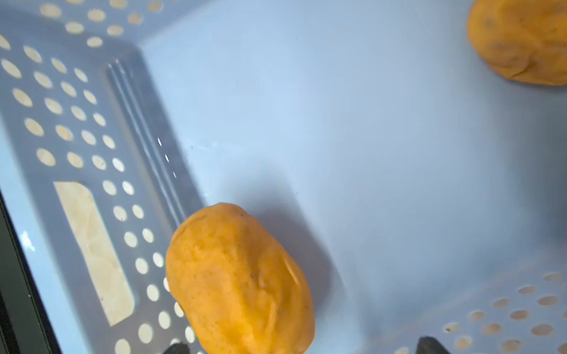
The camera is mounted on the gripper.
I wonder if the point at (452, 326) is further away from the camera than the point at (425, 34). (Y/N)
Answer: N.
Next: depth of the point at (365, 163) minus depth of the point at (229, 336). Measure in centimetres.
Answer: 5.0 centimetres.
Estimate the camera's range to the point at (375, 198). Measure in centimetres.
Answer: 18.8 centimetres.
The point at (564, 1) or the point at (560, 171): which one is farther away from the camera?
Answer: The point at (560, 171).
Compute the norm of the vector from the point at (560, 171) to the point at (229, 336). Measure in centimetres.
Answer: 20.4 centimetres.
Estimate the true distance between the point at (564, 1) and the point at (365, 163). Measure in centimetres.
Answer: 11.6 centimetres.
Estimate how far the point at (375, 198) lies from the point at (452, 326) in the physical scene. Measure in centimetres.
Answer: 7.8 centimetres.
